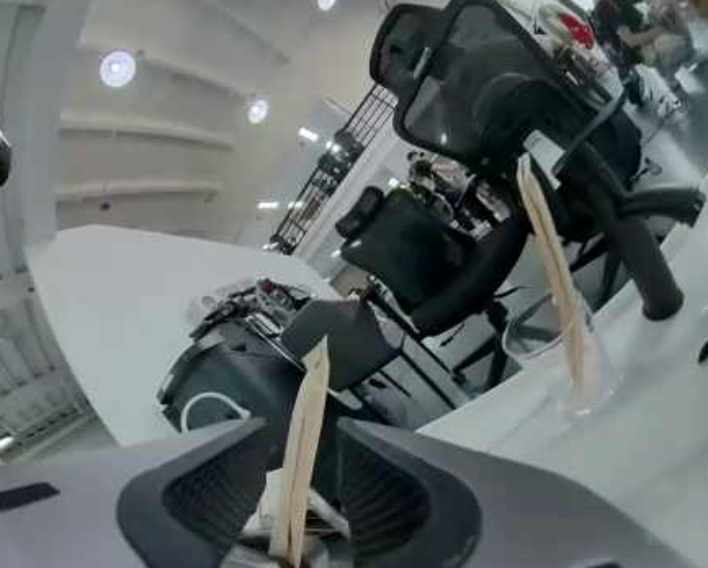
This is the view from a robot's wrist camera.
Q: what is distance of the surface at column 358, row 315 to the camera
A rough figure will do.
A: Close to 981 millimetres.
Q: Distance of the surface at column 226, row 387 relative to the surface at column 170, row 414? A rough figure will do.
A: Best guess: 404 millimetres.
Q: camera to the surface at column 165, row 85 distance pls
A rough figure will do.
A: Depth: 3073 millimetres.
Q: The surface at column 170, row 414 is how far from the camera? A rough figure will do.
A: That's 867 millimetres.
